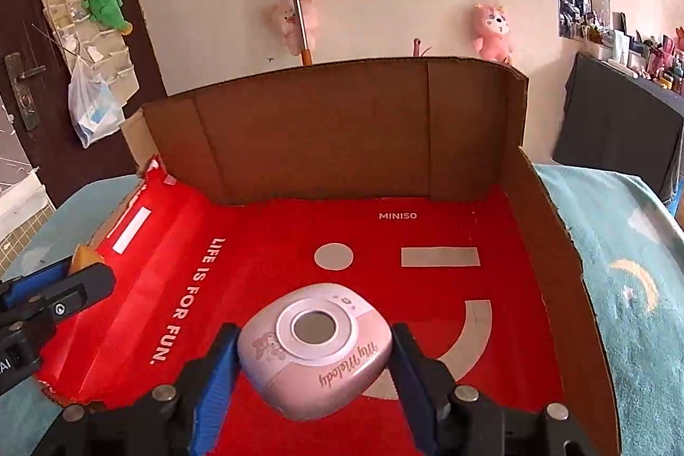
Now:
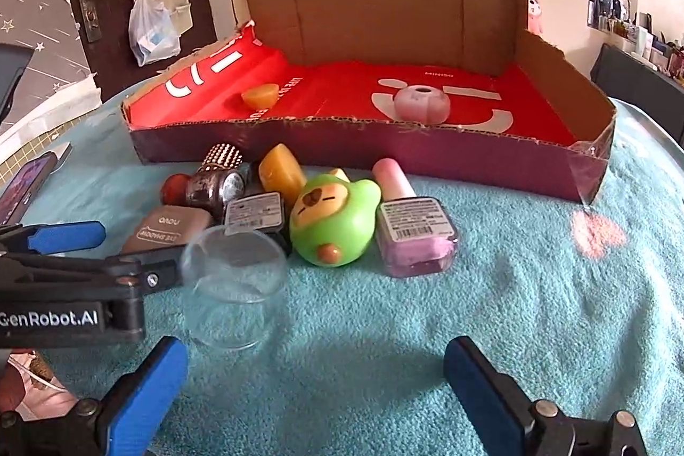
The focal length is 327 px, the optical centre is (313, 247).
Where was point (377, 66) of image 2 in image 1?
[320, 205]
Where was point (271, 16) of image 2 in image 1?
[180, 145]
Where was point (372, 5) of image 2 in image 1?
[302, 125]
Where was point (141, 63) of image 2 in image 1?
[85, 144]
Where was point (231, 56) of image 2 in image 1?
[137, 217]
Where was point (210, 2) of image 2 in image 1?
[157, 58]
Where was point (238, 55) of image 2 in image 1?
[146, 212]
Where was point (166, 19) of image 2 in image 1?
[105, 92]
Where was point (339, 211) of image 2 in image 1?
out of view
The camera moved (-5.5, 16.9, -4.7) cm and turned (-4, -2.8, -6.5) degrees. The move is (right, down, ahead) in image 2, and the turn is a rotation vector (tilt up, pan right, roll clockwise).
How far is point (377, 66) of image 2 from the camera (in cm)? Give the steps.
In image 1: (320, 205)
Lens distortion: too large to triangulate
Depth by eye ~ 36.7 cm
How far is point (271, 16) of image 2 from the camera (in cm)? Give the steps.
In image 1: (180, 145)
Lens distortion: too large to triangulate
Depth by eye ~ 36.1 cm
